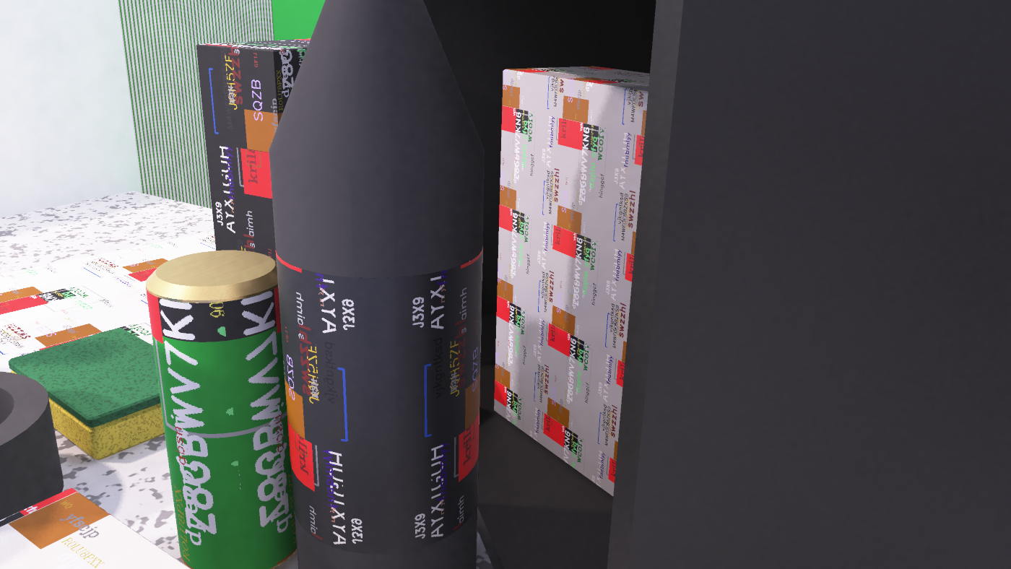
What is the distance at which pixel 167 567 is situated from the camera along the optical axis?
0.827 ft

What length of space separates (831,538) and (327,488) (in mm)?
173

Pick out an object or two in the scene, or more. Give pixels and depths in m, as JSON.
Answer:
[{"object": "can", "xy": [224, 407], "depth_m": 0.315}]

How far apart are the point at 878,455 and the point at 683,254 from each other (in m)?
0.093

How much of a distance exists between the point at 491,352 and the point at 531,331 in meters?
0.126

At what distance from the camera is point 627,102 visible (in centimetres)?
33.6

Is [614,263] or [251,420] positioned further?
[614,263]

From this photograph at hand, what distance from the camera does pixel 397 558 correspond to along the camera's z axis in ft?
1.008

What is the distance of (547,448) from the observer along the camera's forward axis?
43.2 centimetres

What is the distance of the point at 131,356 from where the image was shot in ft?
1.612

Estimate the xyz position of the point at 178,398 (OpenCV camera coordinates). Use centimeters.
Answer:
(-12.7, 4.4, 31.5)

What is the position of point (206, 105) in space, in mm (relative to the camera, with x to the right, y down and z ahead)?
(-180, -107, 488)

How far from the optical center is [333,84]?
0.259 metres

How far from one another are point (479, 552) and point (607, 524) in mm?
60

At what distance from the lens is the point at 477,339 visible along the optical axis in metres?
0.307

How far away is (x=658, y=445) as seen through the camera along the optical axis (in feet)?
0.667

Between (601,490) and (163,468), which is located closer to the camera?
(601,490)

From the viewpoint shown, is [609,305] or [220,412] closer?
[220,412]
